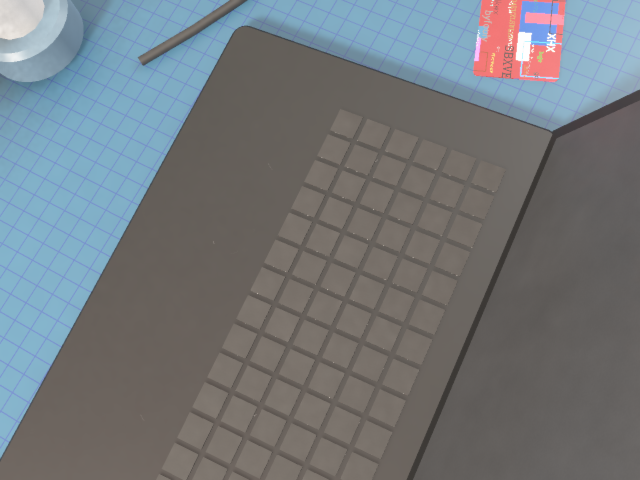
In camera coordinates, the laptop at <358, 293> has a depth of 492 mm.
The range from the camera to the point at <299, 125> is 533 mm.
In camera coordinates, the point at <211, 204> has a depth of 523 mm.
